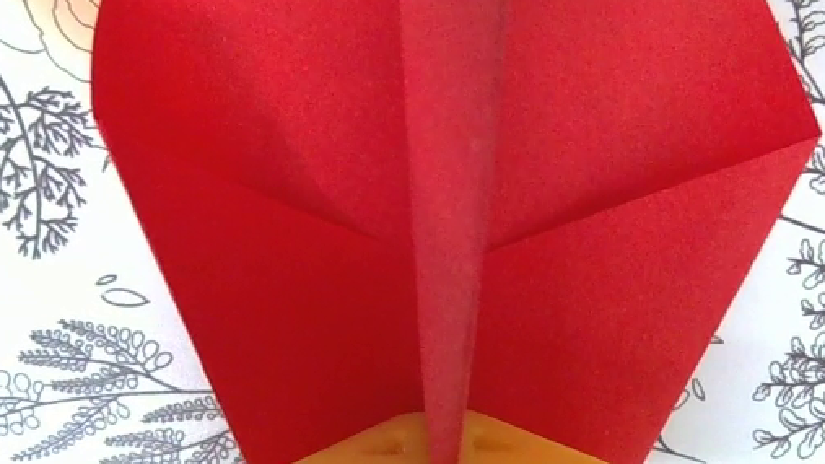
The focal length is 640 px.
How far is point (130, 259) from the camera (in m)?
0.088
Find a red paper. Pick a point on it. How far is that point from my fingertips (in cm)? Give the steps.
Where the fingertips would meet: pixel (437, 441), depth ≈ 9.3 cm
Red paper: pixel (445, 74), depth ≈ 8.4 cm
Forward = object depth − fingertip depth = 8.4 − 9.3 = -0.9 cm
Right of the fingertips ≈ 0.1 cm
Down from the fingertips ≈ -5.2 cm
Straight-line distance = √(forward² + right² + down²) = √((-0.9)² + 0.1² + (-5.2)²) = 5.3 cm
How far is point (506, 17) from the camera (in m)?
0.083
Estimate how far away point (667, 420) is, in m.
0.097
